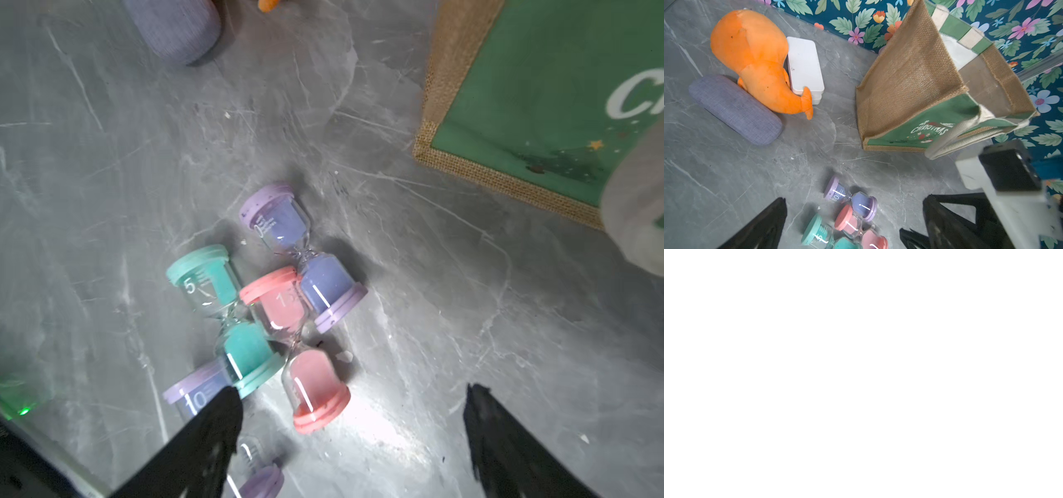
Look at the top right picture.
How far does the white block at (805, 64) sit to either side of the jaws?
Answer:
11.4 centimeters left
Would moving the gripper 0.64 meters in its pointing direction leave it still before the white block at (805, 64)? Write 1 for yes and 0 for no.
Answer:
0
